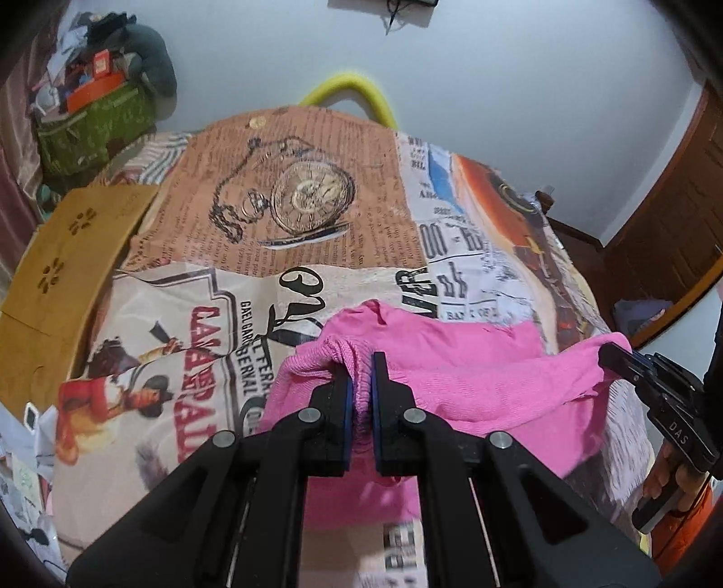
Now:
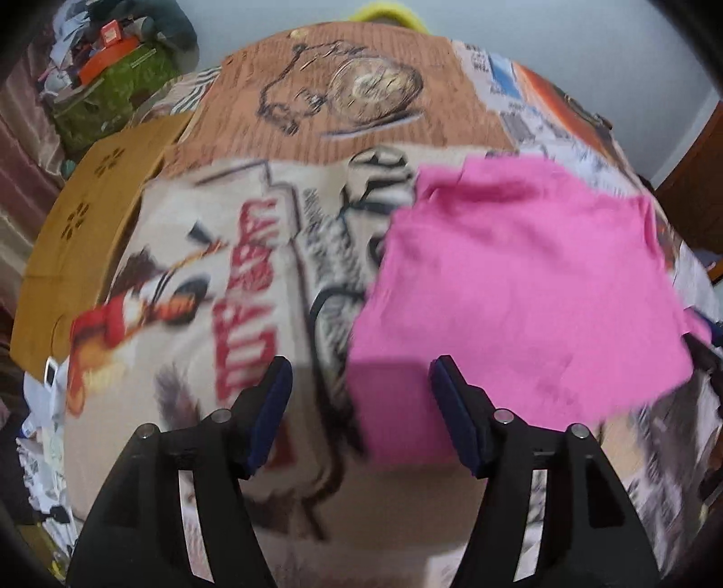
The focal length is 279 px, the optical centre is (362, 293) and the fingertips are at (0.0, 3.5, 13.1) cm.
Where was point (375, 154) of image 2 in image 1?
[299, 276]
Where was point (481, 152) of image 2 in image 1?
[391, 274]
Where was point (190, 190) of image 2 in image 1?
[152, 288]
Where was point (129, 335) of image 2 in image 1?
[113, 415]
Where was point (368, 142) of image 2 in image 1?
[298, 256]
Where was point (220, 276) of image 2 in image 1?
[176, 377]
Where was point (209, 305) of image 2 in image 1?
[170, 403]
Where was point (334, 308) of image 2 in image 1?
[254, 417]
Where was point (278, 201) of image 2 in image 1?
[221, 310]
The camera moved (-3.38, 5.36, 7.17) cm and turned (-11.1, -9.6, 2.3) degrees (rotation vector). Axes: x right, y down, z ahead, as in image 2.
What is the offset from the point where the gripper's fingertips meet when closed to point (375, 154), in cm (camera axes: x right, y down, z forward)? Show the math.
Match in image 1: (299, 276)
Lens distortion: too large to triangulate
Depth ≈ 24.7 cm
Right of the camera ≈ 1.2 cm
Down from the camera ≈ -13.4 cm
Offset = (right, down, depth) - fingertips = (1.2, -13.4, 24.7) - (0.0, 3.5, 13.1) = (1.2, -16.9, 11.6) cm
Is that point where the fingertips would close? no
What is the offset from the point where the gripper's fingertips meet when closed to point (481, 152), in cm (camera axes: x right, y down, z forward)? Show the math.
Match in image 1: (391, 274)
Lens distortion: too large to triangulate
Depth ≈ 23.9 cm
Right of the camera ≈ 12.1 cm
Down from the camera ≈ -14.3 cm
Offset = (right, down, depth) - fingertips = (12.1, -14.3, 23.9) - (0.0, 3.5, 13.1) = (12.1, -17.8, 10.8) cm
Is that point where the fingertips would close? no
